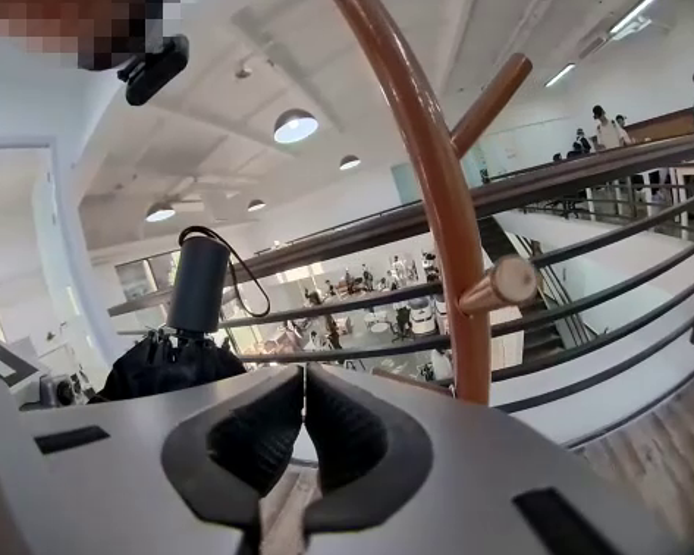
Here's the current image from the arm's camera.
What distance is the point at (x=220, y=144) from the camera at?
Depth: 354.3 cm.

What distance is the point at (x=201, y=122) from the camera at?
Depth: 270.3 cm.

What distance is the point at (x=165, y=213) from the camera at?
Depth: 299.0 cm.

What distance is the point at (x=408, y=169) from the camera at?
Depth: 580.7 cm.

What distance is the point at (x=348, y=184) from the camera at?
Depth: 597.1 cm.

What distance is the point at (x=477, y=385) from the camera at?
Depth: 18.0 cm.

